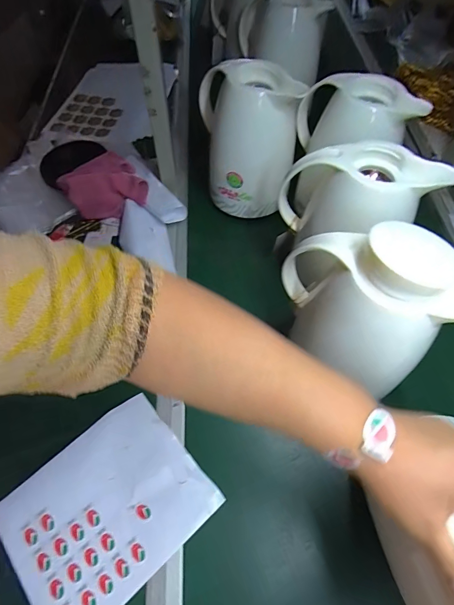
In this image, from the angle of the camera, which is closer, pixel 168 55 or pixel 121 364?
pixel 121 364

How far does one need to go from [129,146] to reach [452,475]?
810 mm

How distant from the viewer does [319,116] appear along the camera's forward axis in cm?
58.1

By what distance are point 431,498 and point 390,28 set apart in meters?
1.410

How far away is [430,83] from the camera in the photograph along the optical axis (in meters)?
0.839

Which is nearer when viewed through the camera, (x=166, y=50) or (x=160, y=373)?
(x=160, y=373)

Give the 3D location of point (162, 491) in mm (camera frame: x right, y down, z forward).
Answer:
(-81, 239, 444)

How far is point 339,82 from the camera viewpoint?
542 millimetres

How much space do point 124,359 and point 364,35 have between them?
4.533 ft

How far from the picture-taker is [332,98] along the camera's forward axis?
556mm

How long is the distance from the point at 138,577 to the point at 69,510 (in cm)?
11.6

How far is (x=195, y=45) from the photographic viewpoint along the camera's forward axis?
1.046 metres

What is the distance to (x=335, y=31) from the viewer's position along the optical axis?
1.131 m

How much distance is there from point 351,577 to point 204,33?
4.386 ft

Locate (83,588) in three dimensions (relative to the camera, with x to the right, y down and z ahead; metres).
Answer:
(-0.164, 0.325, 0.399)

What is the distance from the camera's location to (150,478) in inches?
17.77

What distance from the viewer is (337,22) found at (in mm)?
1113

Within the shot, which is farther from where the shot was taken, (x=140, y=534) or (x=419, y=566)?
(x=140, y=534)

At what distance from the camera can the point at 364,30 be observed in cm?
115.2

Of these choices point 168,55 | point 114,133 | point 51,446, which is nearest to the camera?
point 51,446

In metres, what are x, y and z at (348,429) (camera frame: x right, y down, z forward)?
(0.083, 0.087, 0.240)

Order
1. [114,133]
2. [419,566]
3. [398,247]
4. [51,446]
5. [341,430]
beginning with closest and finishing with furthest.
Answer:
[341,430] → [398,247] → [419,566] → [51,446] → [114,133]

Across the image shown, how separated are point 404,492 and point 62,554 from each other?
0.402 m
